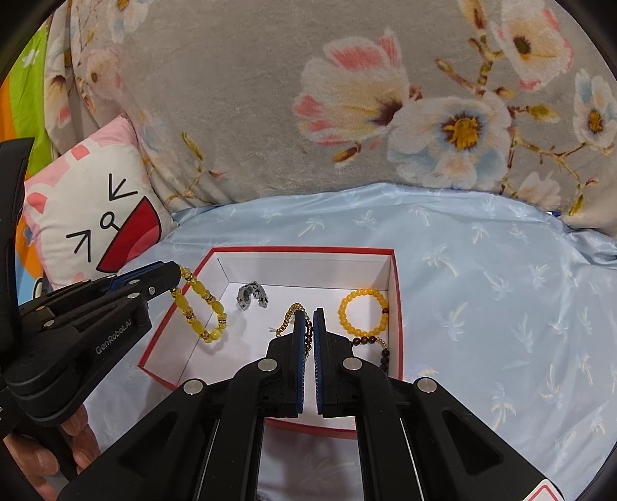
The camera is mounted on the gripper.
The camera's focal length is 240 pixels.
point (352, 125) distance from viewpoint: 325mm.
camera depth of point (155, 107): 332mm.
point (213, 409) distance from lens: 62mm.
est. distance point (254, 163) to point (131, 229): 305mm.
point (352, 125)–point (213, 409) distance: 380mm.
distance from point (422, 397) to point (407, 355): 180mm.
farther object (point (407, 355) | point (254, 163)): Point (254, 163).
